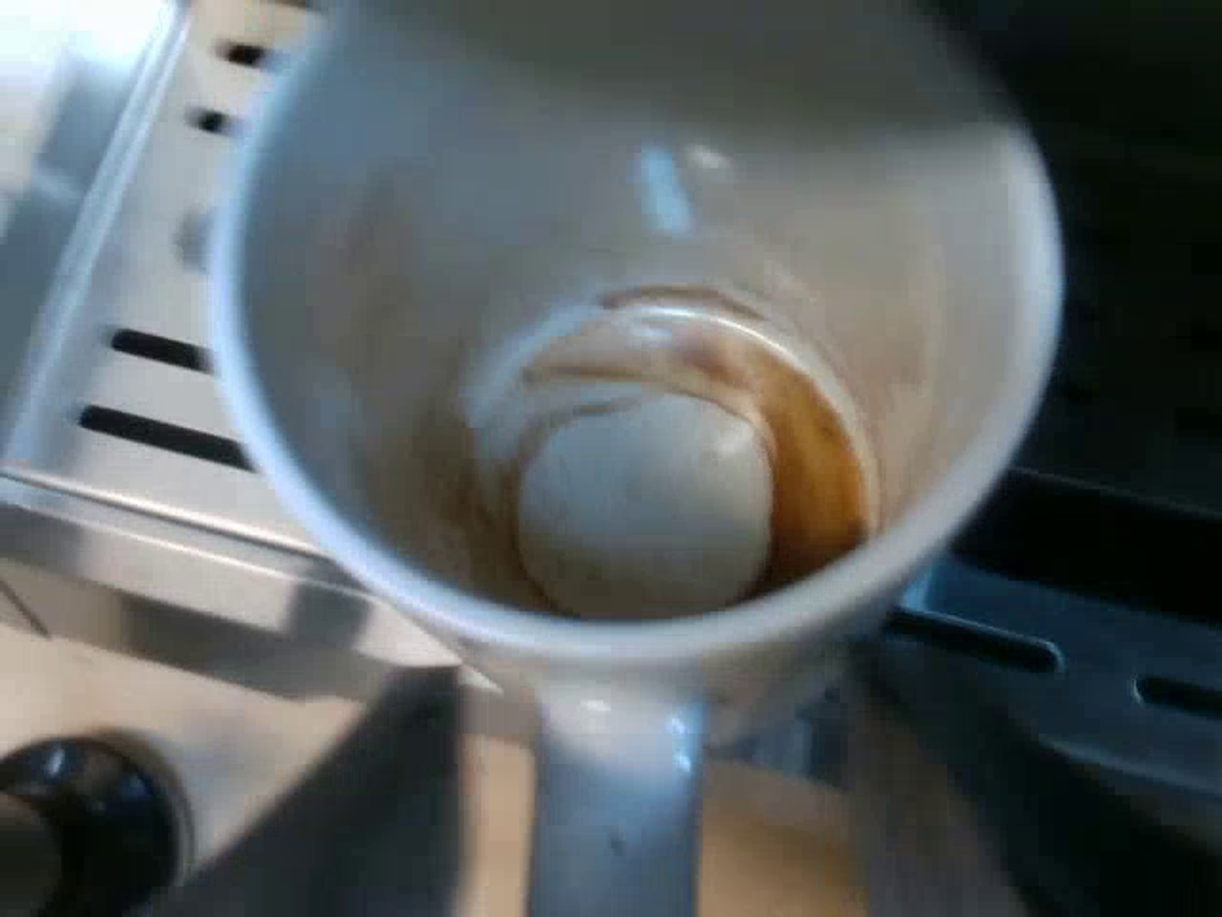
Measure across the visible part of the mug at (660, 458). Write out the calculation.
Actual size ≈ 7.1 cm
Edges: (254, 458), (1007, 458)
Size in pixels = 1007 - 254 = 753 px
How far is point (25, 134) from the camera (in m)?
0.244
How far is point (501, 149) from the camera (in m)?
0.149
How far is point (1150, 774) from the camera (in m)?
0.189
